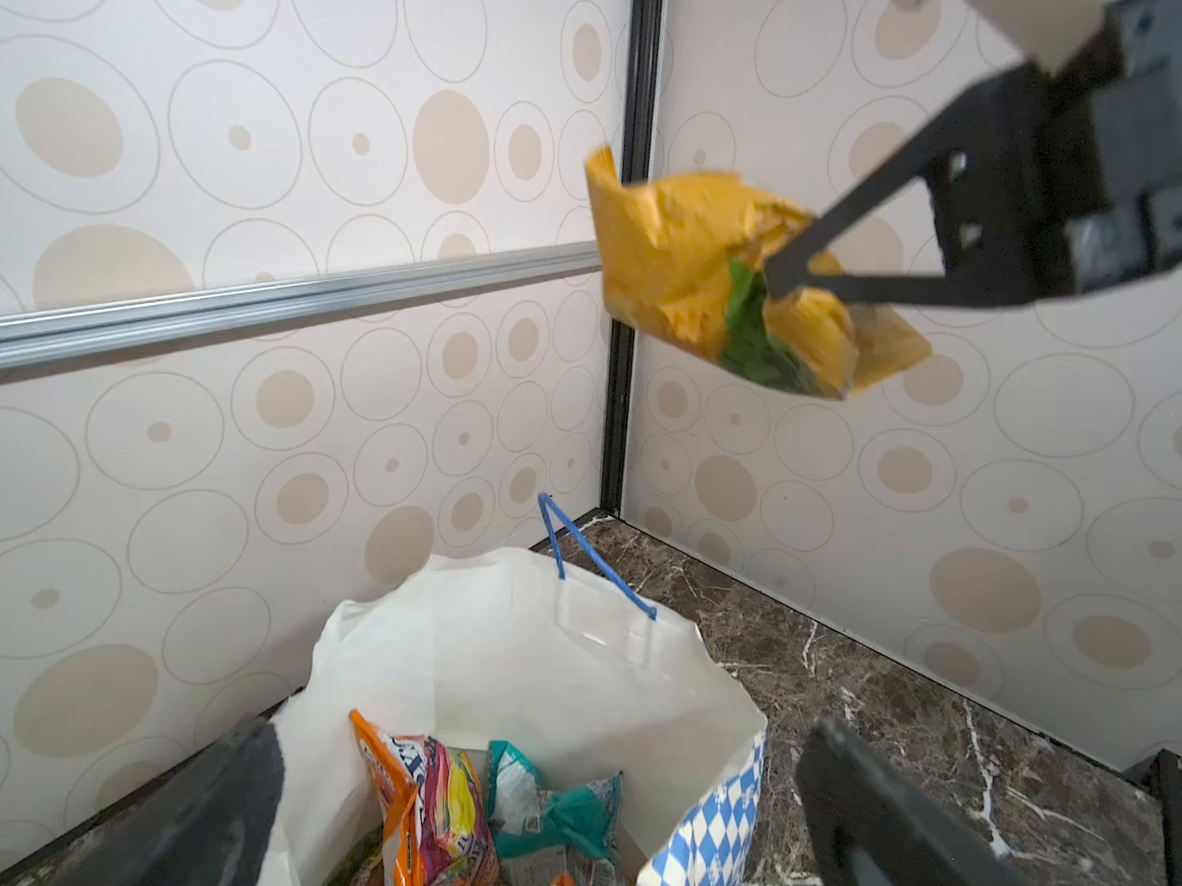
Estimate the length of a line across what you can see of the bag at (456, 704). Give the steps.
Physical size ≈ 28.5 cm
Edge pixels: (287, 702), (757, 709)
Apparent size = √((757 - 287)² + (709 - 702)²) = 470 px
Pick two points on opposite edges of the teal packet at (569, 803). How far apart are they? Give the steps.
Physical size ≈ 11.0 cm
Edge pixels: (489, 799), (619, 806)
Apparent size = √((619 - 489)² + (806 - 799)²) = 130 px
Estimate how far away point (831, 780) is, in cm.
8.6
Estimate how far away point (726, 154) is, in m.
0.72
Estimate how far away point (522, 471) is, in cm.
84.8
